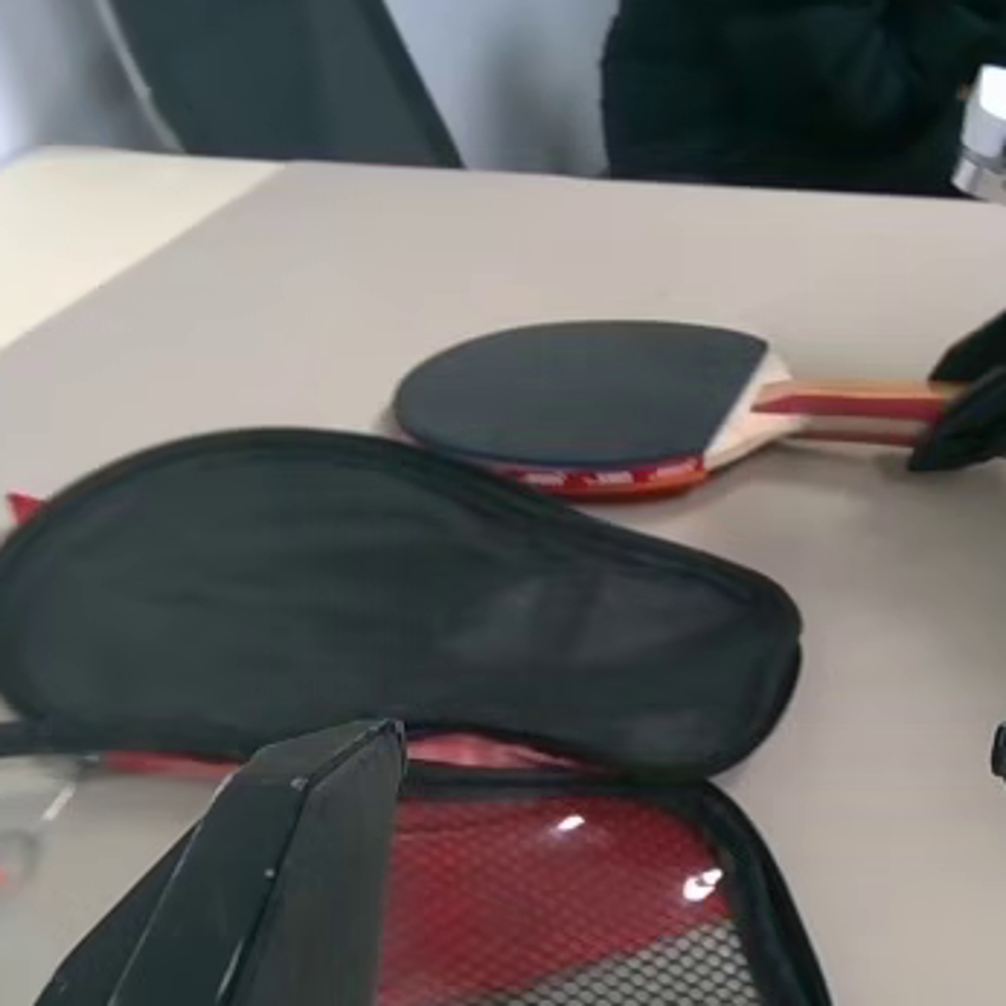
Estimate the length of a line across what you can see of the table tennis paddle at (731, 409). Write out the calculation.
Real size ≈ 21.3 cm
Edges: (393, 409), (943, 409)
Size in pixels = 943 - 393 = 550 px
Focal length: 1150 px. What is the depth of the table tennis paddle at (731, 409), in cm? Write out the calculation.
Depth = focal length × real size / size in pixels = 1150 × 21.3 / 550 = 44.5 cm
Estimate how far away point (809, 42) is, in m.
0.989
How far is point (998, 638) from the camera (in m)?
0.350
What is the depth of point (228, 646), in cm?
34.4
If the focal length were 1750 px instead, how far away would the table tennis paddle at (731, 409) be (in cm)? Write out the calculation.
Depth = focal length × real size / size in pixels = 1750 × 21.3 / 550 = 67.8 cm
